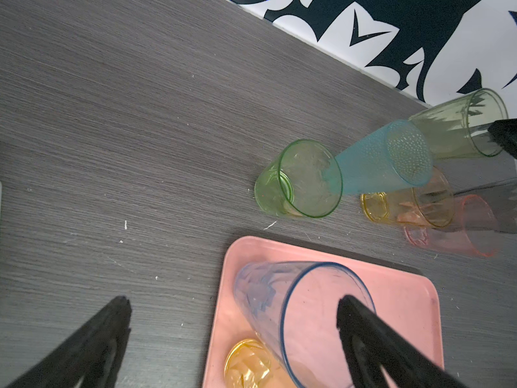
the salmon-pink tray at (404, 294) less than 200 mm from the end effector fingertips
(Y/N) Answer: N.
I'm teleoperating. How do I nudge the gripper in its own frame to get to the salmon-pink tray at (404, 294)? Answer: Right: 288 mm, down: 226 mm and forward: 181 mm.
